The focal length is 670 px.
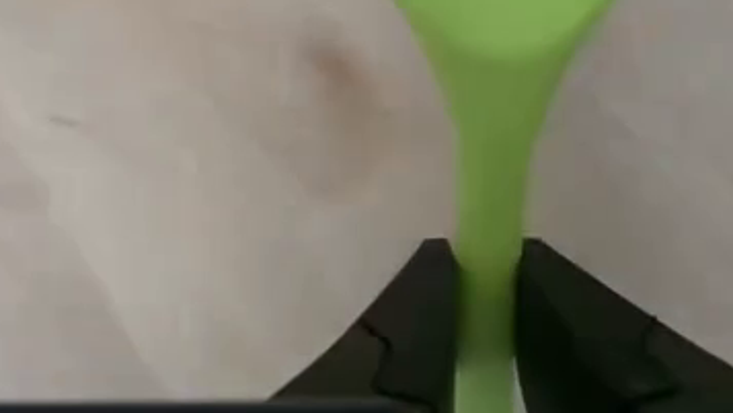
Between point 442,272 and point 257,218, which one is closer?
point 442,272

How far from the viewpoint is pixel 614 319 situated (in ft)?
0.24

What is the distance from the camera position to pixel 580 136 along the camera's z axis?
121mm

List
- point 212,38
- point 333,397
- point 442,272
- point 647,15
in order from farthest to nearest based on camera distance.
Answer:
point 212,38 > point 647,15 > point 442,272 > point 333,397

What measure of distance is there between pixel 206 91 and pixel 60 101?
0.03 m

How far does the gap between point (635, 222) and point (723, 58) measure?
3.3 centimetres

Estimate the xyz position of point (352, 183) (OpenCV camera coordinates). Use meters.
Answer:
(-0.003, -0.005, 0.133)

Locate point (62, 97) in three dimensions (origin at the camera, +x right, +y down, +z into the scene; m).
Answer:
(-0.066, -0.024, 0.147)

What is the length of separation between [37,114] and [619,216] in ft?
0.41

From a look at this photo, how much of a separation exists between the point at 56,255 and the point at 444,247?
0.311 feet

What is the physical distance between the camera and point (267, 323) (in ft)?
0.47

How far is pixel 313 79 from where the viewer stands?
13.2 centimetres

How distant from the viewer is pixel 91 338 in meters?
0.15

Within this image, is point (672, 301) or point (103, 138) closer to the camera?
point (672, 301)

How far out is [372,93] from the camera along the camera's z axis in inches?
5.10

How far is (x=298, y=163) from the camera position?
0.444ft

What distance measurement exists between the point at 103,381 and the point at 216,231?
44 mm

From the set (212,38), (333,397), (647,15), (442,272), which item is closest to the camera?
(333,397)

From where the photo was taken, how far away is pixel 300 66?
13.2 centimetres

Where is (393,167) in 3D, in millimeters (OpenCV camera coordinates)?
(5, -8, 131)

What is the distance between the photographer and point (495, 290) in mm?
93

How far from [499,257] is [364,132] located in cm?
5.0
